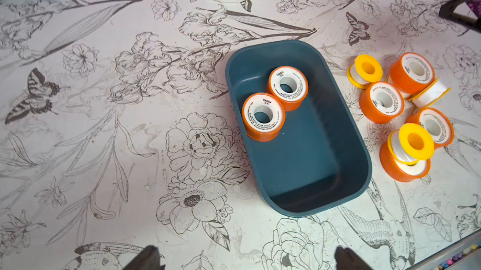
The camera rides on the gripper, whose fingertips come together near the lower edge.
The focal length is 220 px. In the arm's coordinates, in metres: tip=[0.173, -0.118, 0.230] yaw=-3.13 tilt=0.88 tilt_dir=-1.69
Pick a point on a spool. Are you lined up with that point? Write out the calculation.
Spool: pixel (263, 109)
Where the gripper would land if it went straight down: (224, 241)
Offset right in the image ≈ 0.055 m
Offset up in the image ≈ 0.188 m
Image right, in the arm's axes = (cos(yaw), sin(yaw)) = (cos(-3.13), sin(-3.13)) = (-1.000, -0.012)
Image up, in the arm's axes = (-sin(yaw), cos(yaw)) = (0.012, -1.000)
Move = offset right · image right + offset up · image up = 0.055 · (-1.000, -0.012) + 0.188 · (0.012, -1.000) = (-0.053, -0.189) m
New position = tip + move = (0.173, -0.118) + (-0.053, -0.189) = (0.120, -0.307) m
Distance to move = √((-0.053)² + (-0.189)²) = 0.196 m
Lined up (within 0.02 m)? 0.196 ≥ 0.02, so no
